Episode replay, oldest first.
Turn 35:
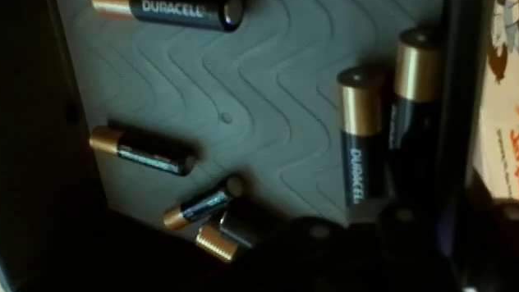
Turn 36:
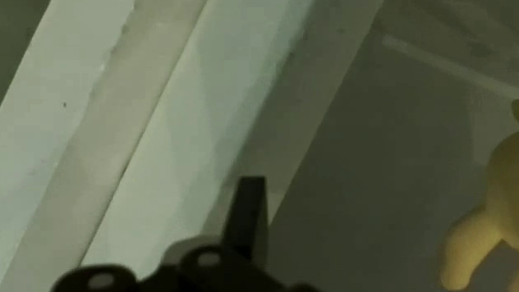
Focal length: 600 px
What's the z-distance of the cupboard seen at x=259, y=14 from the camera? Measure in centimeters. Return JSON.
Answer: {"estimate_cm": 17.8}
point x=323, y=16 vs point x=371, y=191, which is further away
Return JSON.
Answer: {"estimate": "point x=371, y=191"}
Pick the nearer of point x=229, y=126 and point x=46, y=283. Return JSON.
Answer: {"estimate": "point x=229, y=126"}
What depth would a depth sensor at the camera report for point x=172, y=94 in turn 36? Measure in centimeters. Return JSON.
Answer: {"estimate_cm": 19.9}
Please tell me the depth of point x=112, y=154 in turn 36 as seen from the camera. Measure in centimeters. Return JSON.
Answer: {"estimate_cm": 20.3}
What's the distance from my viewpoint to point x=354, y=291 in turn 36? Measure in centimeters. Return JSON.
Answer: {"estimate_cm": 57.1}
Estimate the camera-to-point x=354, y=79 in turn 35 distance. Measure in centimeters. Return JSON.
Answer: {"estimate_cm": 16.2}
